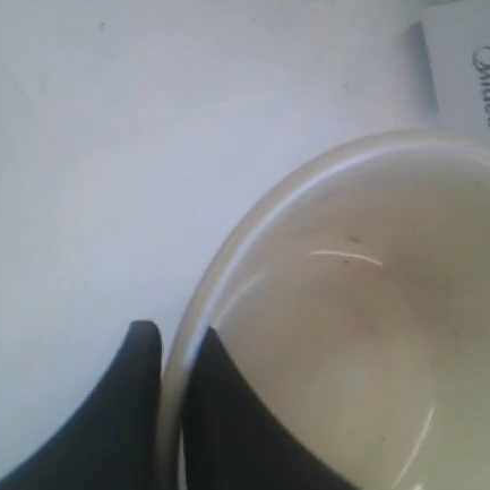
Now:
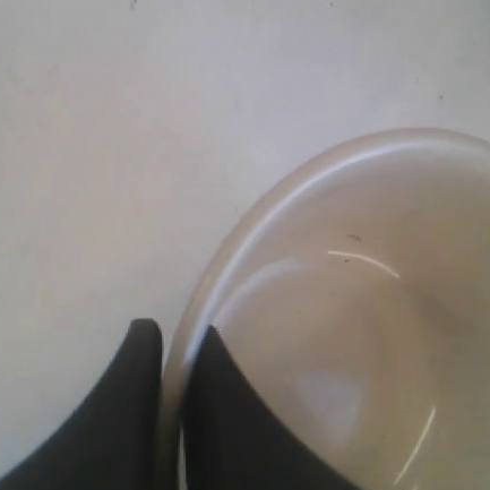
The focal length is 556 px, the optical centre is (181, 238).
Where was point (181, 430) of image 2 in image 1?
on the gripper
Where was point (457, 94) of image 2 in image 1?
[364, 92]
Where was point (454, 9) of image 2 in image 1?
[359, 24]
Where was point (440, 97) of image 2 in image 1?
[350, 96]
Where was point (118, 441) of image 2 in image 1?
on the gripper
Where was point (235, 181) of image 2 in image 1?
[190, 168]
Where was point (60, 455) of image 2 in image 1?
on the gripper
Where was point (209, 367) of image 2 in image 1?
on the gripper
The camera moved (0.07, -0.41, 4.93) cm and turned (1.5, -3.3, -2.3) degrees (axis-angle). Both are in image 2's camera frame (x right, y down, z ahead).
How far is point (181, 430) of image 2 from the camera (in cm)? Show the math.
Same point in image 1: it moves with the camera, so can't triangulate
Estimated depth ~ 10.0 cm
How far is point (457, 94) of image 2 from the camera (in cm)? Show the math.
Same point in image 1: (364, 92)
Lens distortion: small
Corrected for the turn = (364, 92) rotated by (-1.5, 3.3, 2.3) degrees = (404, 113)
Disparity in x = 404 - 457 = -53 px
Pixels from centre = 404 - 181 = 223 px
Depth = (focal length * move right - pixels from centre * move ahead) / disparity = (556 * 0.07 - 223 * 4.93) / (-53) = (38.92 - 1099.39) / (-53) = -1060.47 / (-53) = 20.0 cm
